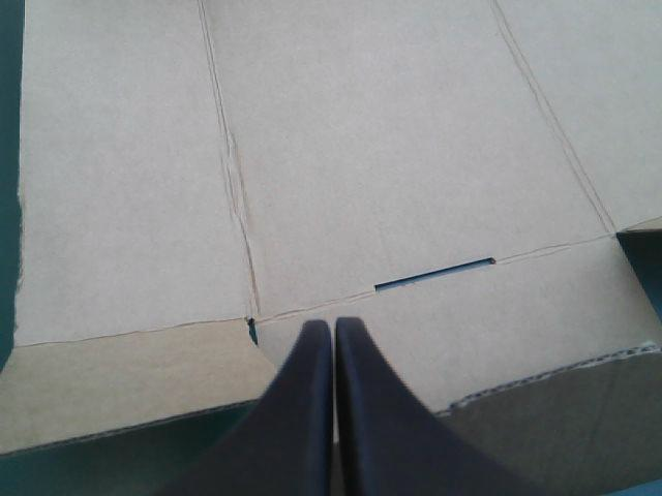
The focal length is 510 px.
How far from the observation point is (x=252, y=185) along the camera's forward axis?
278mm

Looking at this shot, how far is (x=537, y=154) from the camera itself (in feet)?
0.908

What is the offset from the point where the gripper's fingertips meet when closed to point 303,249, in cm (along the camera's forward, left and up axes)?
(14.1, 1.4, 1.8)

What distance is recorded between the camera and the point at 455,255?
256 millimetres

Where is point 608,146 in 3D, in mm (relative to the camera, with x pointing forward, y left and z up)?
(276, -150, 41)

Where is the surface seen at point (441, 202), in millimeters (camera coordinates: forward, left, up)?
(269, -60, 11)

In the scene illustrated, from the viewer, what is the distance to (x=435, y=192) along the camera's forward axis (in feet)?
0.889

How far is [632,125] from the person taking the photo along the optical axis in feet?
0.918

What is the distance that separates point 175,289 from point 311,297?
2.69 inches

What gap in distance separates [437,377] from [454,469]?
7.01 inches

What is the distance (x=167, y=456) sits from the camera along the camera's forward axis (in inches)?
8.76

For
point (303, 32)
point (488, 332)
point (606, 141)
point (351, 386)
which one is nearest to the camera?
point (351, 386)

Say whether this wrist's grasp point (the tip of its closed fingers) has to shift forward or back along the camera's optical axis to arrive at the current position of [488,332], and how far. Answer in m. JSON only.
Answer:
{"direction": "forward", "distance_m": 0.120}

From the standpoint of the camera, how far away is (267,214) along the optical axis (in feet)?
0.886

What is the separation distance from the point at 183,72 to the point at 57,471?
0.220 metres

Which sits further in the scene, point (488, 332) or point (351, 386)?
point (488, 332)

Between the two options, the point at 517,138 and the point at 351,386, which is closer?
the point at 351,386

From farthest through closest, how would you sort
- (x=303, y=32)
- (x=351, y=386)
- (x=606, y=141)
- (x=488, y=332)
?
(x=303, y=32), (x=606, y=141), (x=488, y=332), (x=351, y=386)

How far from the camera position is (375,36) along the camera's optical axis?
0.316 meters

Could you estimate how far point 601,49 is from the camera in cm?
30.2

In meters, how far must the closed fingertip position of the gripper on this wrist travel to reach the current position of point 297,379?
0.033

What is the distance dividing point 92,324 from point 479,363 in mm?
184

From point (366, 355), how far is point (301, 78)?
23.9cm

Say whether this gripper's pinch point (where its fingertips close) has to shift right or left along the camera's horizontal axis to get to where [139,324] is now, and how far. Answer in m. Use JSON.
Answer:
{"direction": "left", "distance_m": 0.092}

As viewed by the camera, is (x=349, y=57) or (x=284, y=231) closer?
(x=284, y=231)

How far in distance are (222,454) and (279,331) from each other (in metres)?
0.178

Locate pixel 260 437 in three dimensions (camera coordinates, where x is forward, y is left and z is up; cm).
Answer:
(7.2, 0.9, -3.0)
